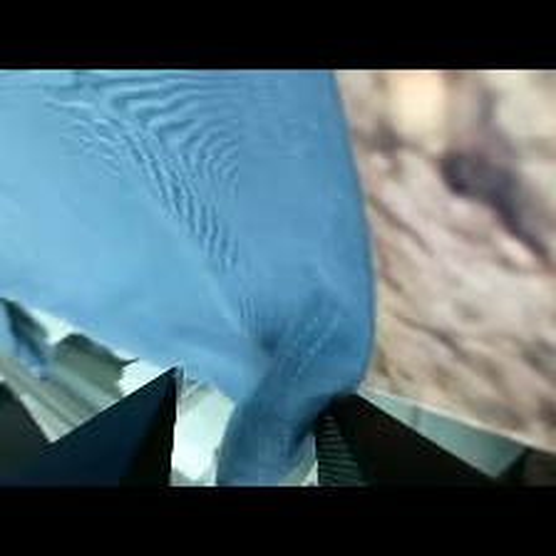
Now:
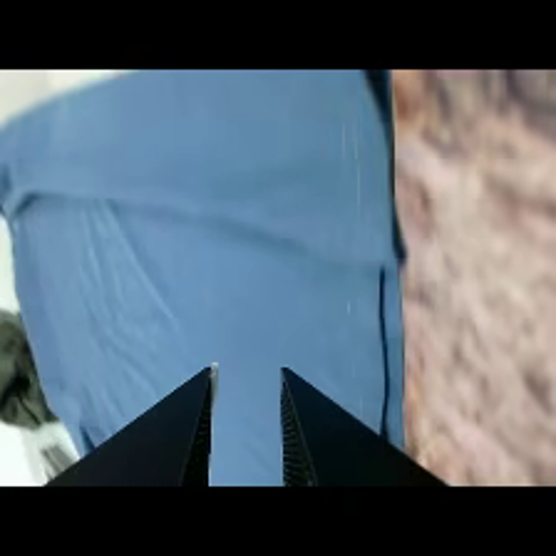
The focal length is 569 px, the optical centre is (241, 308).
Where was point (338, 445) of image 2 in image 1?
on the gripper
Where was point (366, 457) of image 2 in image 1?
on the gripper
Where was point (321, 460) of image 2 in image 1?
on the gripper
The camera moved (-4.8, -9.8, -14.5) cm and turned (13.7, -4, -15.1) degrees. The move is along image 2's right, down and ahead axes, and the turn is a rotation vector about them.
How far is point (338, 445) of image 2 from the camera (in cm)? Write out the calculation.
In image 1: it moves with the camera, so can't triangulate
Depth ~ 13.9 cm
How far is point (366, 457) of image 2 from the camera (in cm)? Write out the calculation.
In image 1: it moves with the camera, so can't triangulate
Depth ~ 13.2 cm
